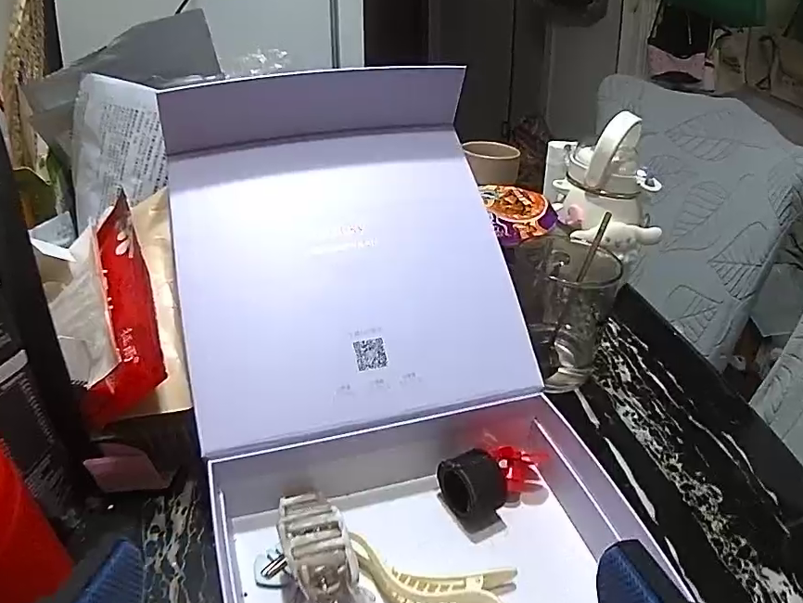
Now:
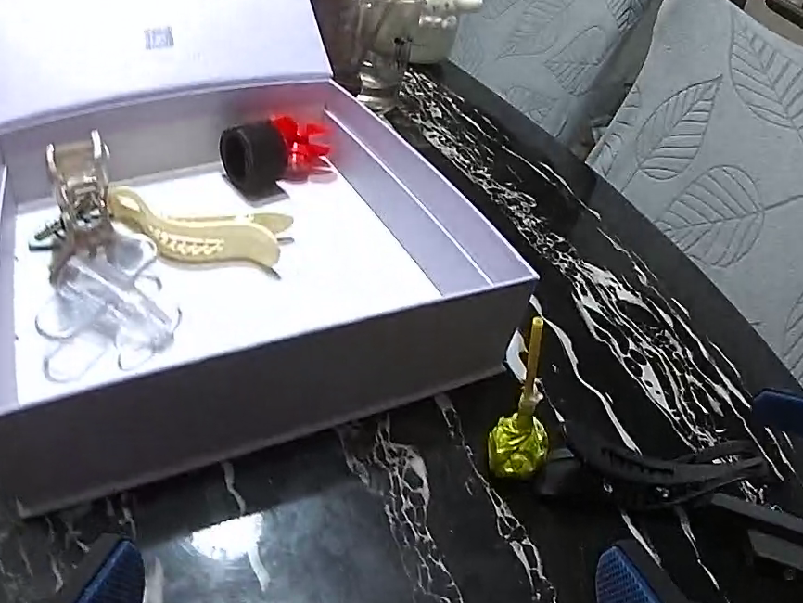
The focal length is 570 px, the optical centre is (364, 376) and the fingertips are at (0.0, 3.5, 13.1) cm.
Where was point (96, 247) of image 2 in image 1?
out of view
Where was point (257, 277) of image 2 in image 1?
out of view
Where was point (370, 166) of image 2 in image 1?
[583, 499]
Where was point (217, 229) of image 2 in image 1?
[451, 595]
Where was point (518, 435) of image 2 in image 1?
out of view
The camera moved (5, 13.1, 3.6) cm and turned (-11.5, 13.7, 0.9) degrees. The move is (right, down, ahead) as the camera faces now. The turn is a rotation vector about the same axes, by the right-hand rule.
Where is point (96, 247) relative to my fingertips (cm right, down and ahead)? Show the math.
Same point in image 1: out of view, so can't triangulate
Estimated depth ≈ 25.2 cm
Right of the camera ≈ -13.1 cm
Down from the camera ≈ -6.3 cm
From the fingertips = (right, down, depth) - fingertips = (-13.1, -6.3, 25.2) - (0.0, 3.5, 13.1) = (-13.1, -9.8, 12.1) cm
Would closing now pinch that exact spot? no
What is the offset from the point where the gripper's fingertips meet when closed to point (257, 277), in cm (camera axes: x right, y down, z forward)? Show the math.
Same point in image 1: out of view, so can't triangulate
Estimated depth ≈ 28.3 cm
Right of the camera = (x - centre x) × depth / focal length = (257 - 364) × 28.3 / 570 = -5.3 cm
Down from the camera = (y - centre y) × depth / focal length = (277 - 376) × 28.3 / 570 = -4.9 cm
From the fingertips = (right, down, depth) - fingertips = (-5.3, -4.9, 28.3) - (0.0, 3.5, 13.1) = (-5.3, -8.4, 15.2) cm
Would closing now pinch that exact spot? no
